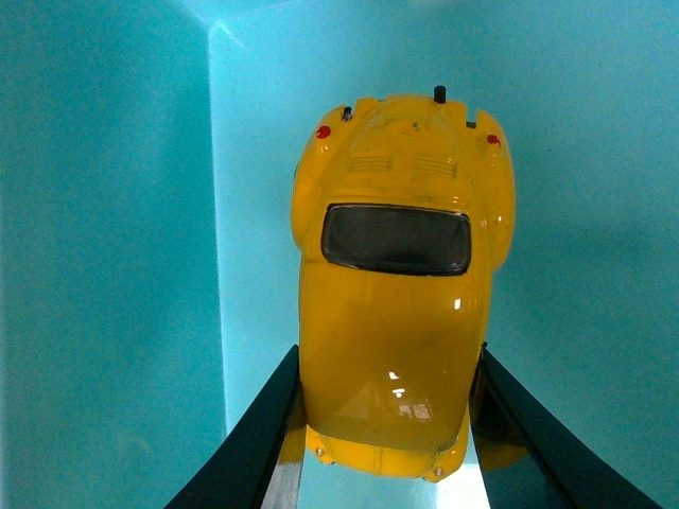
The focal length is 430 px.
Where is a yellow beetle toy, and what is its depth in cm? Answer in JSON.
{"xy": [399, 318], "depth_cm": 7.3}
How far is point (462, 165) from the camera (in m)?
0.077
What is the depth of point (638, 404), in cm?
15.5
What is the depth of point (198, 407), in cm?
18.3
